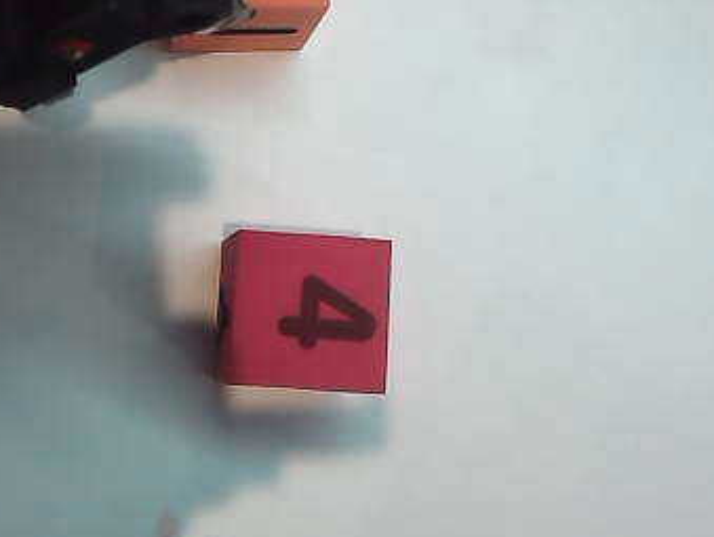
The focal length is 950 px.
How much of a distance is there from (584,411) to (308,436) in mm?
109

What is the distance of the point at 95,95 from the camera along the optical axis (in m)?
0.341

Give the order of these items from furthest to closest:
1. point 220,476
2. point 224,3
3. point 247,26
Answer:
point 220,476 → point 247,26 → point 224,3

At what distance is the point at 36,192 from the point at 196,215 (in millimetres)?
58

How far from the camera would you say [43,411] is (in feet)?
1.084

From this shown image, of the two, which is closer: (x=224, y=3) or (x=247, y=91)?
(x=224, y=3)

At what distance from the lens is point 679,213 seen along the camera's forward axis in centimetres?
39.7

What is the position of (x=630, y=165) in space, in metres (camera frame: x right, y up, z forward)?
(0.109, 0.042, 0.393)

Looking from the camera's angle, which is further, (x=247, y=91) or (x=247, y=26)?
(x=247, y=91)

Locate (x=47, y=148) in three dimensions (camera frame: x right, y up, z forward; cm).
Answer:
(-11.1, 4.3, 33.6)

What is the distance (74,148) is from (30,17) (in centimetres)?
15.4

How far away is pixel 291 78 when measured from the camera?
0.360 meters

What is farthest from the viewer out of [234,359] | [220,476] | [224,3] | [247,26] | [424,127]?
[424,127]

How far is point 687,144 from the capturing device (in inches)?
15.75

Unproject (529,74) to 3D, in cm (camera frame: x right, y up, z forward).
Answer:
(6.9, 7.7, 38.5)

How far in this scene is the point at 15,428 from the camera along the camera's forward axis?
0.328m

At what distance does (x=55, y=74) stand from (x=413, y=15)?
212mm

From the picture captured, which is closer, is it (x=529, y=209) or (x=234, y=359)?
(x=234, y=359)

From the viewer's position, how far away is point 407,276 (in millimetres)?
367

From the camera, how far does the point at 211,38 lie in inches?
13.33

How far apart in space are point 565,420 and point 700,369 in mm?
61

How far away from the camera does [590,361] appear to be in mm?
383

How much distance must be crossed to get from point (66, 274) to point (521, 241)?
0.173m
